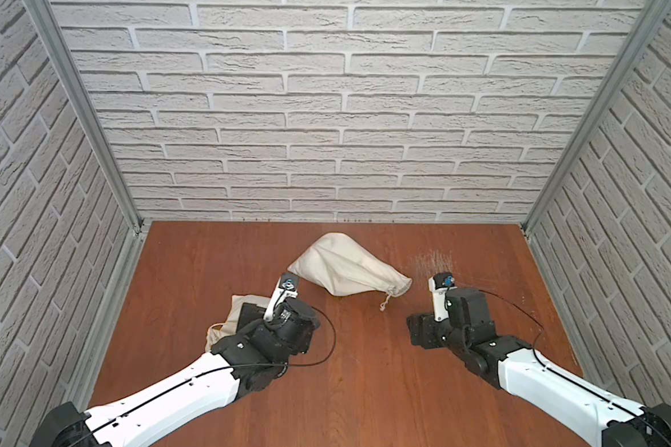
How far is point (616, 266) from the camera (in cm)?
92.3
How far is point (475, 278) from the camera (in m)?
1.11
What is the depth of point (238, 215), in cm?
124.9
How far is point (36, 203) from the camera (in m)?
0.82
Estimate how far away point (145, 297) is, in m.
1.06
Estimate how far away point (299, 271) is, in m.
1.09
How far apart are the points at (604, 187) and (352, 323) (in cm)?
66.7
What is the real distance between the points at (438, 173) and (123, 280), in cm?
91.1
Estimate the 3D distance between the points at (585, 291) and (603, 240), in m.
0.14
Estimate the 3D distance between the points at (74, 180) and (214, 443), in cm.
66.7
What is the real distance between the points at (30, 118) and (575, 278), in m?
1.29
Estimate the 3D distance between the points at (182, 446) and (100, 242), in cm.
56.7
